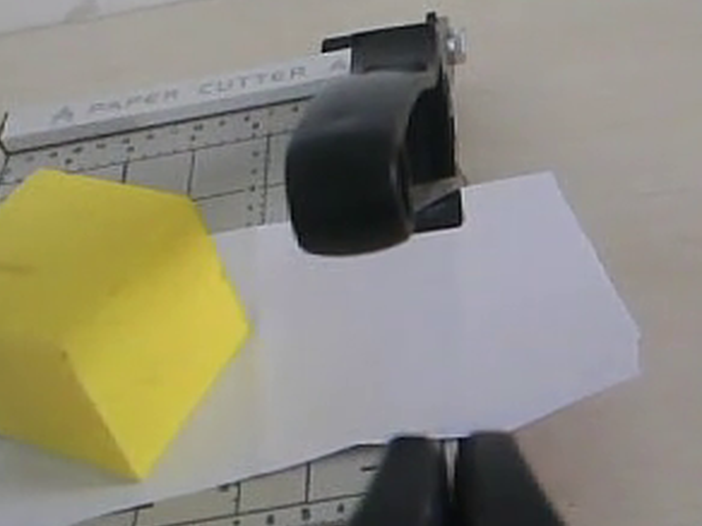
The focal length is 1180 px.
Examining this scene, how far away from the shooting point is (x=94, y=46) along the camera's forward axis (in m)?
0.62

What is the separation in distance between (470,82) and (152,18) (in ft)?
0.64

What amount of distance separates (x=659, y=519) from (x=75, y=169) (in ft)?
0.87

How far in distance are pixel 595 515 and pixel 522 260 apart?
8.3 centimetres

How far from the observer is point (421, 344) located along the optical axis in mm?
372

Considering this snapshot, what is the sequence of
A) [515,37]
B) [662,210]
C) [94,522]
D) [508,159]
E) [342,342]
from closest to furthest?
[94,522] → [342,342] → [662,210] → [508,159] → [515,37]

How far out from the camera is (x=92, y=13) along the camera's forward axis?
0.64m

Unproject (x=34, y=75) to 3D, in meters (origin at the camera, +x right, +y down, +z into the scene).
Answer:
(-0.159, -0.095, 0.612)

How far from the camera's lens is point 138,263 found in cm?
34.3

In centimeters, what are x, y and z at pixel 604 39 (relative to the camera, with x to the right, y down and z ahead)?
(11.4, -10.0, 52.2)

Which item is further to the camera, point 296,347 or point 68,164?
point 68,164

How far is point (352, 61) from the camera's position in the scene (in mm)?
479

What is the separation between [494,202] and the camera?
0.41m

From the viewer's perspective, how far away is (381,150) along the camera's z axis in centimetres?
17.9

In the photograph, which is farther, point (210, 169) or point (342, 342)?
point (210, 169)

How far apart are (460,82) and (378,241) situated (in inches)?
14.00

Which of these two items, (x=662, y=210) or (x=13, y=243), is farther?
(x=662, y=210)

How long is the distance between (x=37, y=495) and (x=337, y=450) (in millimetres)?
92

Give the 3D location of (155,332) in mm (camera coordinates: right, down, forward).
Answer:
(-56, 20, 352)

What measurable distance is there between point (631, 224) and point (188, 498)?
0.629 ft

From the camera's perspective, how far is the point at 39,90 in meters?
0.60

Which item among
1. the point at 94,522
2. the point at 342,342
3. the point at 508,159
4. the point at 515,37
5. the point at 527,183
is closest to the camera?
the point at 94,522

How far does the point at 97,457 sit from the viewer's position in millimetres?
366
